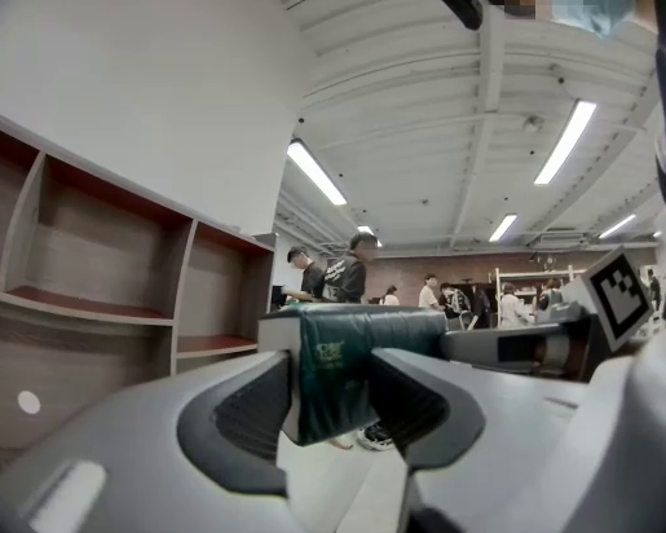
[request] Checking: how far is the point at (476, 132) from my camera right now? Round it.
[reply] 147 cm
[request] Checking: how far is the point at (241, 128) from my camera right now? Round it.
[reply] 56 cm
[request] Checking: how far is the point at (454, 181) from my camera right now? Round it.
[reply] 242 cm
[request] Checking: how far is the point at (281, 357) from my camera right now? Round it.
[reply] 9 cm
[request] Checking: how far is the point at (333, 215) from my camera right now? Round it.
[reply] 389 cm
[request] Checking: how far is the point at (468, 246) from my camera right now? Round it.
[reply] 422 cm
